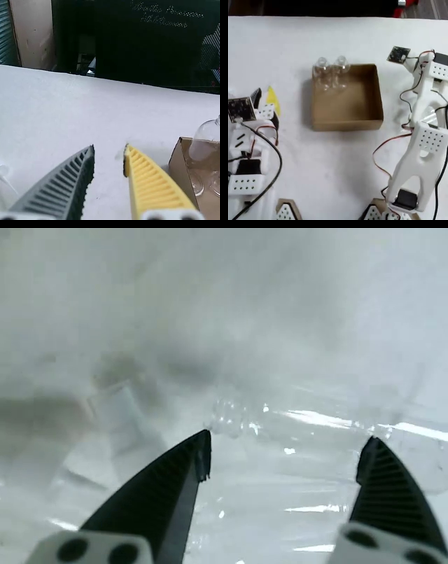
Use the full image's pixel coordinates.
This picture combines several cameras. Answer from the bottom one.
Estimate the camera's range to the glossy plastic wrap at column 308, row 431. Measure in inches. Digits only. 6.4
Depth reading at the spot at pixel column 378, row 359 (inches)? Digits only. 6.4
The spot at pixel column 333, row 525 — depth (inches)? Digits only. 7.8
